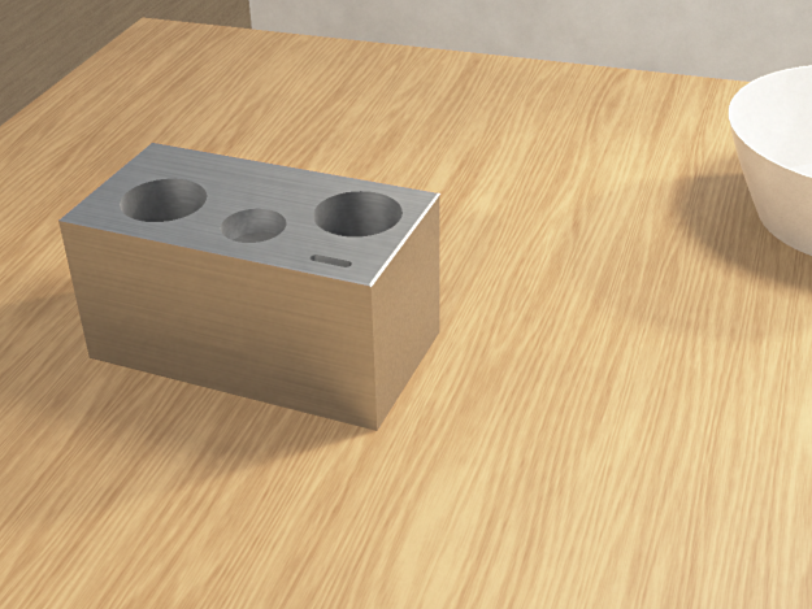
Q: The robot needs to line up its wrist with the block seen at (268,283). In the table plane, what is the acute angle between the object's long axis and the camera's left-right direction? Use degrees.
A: 22 deg
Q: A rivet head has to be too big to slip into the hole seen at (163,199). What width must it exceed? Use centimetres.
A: 3.5 centimetres
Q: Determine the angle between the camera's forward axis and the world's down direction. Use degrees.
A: 55 deg
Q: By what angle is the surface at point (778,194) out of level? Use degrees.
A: 68 deg
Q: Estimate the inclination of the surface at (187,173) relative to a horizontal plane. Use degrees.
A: 1 deg
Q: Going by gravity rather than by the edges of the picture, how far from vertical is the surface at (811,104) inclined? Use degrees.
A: 22 deg
